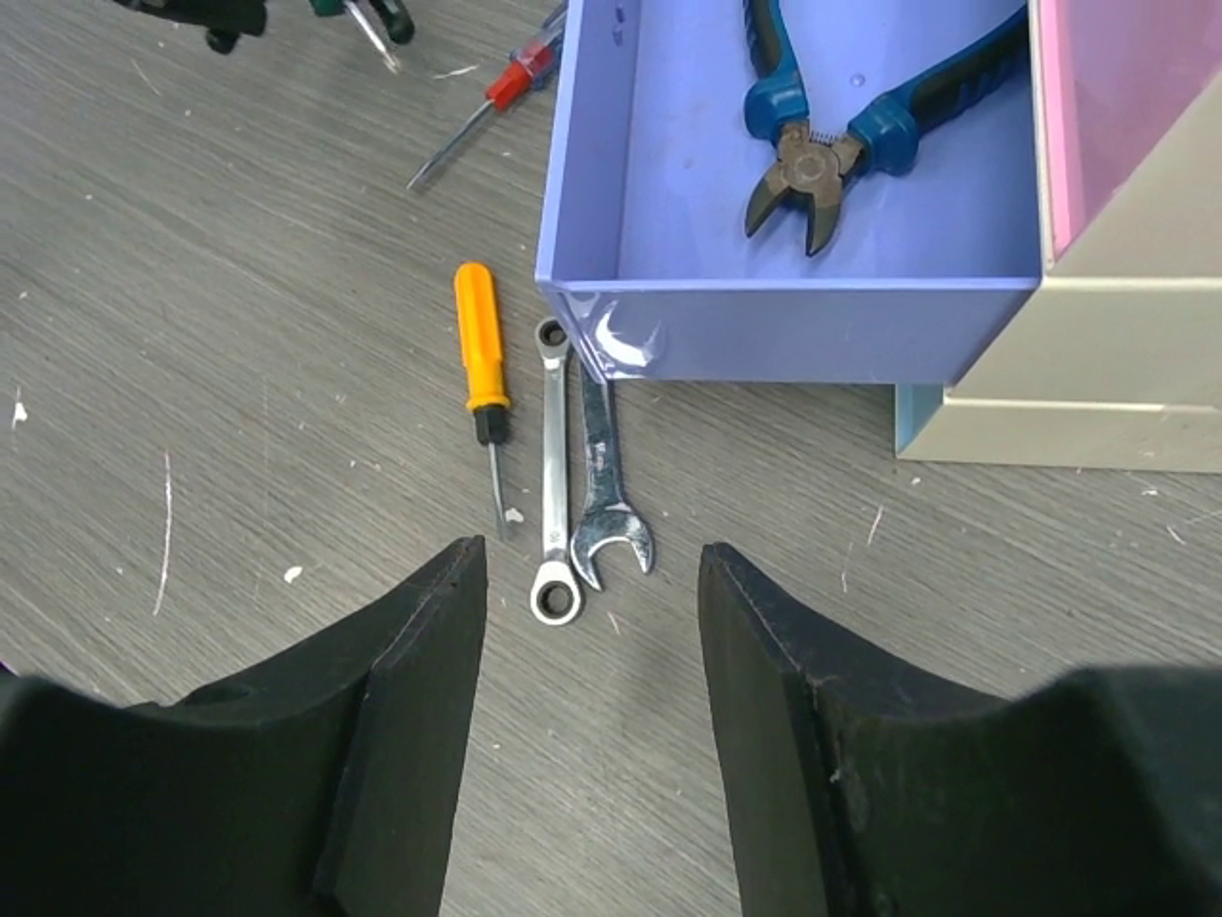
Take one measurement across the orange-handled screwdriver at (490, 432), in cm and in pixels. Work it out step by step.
Real size ≈ 12.7 cm
Opposite edges: (472, 262), (501, 534)
Apparent size = sqrt((501 - 472)^2 + (534 - 262)^2) = 274 px
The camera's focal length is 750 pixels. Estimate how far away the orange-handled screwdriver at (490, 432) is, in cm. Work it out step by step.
Depth = focal length * real size / apparent size = 750 * 12.7 / 274 = 34.8 cm
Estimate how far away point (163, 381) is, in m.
0.383
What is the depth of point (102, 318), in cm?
39.9
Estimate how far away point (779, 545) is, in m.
0.310
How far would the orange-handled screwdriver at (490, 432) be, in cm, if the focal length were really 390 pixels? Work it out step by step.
Depth = focal length * real size / apparent size = 390 * 12.7 / 274 = 18.1 cm
